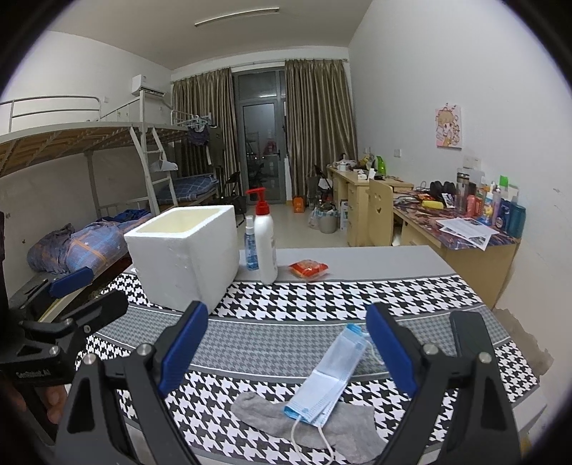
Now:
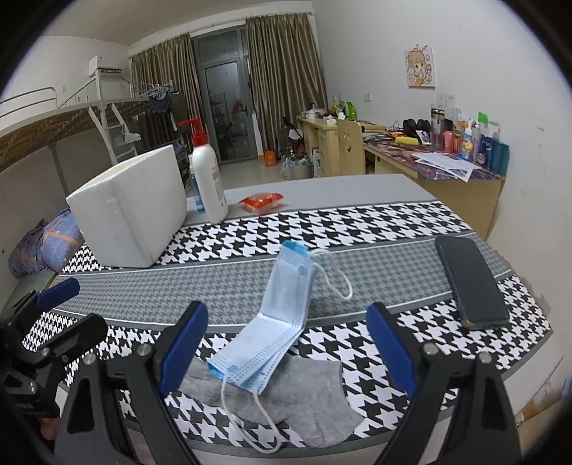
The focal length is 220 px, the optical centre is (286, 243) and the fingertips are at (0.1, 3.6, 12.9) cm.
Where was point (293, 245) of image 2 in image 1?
[351, 326]
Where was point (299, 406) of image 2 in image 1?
[344, 436]
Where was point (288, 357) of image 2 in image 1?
[337, 403]
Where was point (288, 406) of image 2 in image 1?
[336, 436]
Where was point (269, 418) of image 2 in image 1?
[328, 445]
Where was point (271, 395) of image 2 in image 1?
[326, 428]
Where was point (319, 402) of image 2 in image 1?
[358, 433]
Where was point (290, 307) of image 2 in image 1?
[341, 368]
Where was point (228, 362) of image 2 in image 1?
[301, 406]
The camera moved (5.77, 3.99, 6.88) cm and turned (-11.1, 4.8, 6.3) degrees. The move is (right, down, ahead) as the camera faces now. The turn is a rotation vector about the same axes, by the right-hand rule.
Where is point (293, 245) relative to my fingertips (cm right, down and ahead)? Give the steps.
Match in image 1: (351, 326)
Lens distortion: too large to triangulate
Estimated depth ≈ 17.9 cm
Right of the camera = (x − centre x) × depth ÷ focal length = (293 − 286) × 17.9 ÷ 220 = 0.6 cm
Down from the camera = (y − centre y) × depth ÷ focal length = (245 − 243) × 17.9 ÷ 220 = 0.2 cm
Offset = (right, down, depth) − fingertips = (0.6, 0.2, 17.9) − (0.1, 3.6, 12.9) = (0.5, -3.4, 5.0) cm
Is that point where the fingertips would close? no
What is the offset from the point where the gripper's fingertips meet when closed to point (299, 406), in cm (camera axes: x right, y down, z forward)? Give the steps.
Match in image 1: (344, 436)
Lens distortion: too large to triangulate
Estimated depth ≈ 13.0 cm
Right of the camera ≈ 1.0 cm
Down from the camera ≈ 12.1 cm
Offset = (right, down, depth) − fingertips = (1.0, 12.1, 13.0) − (0.1, 3.6, 12.9) = (0.9, 8.5, 0.1) cm
Is that point where the fingertips would close? no
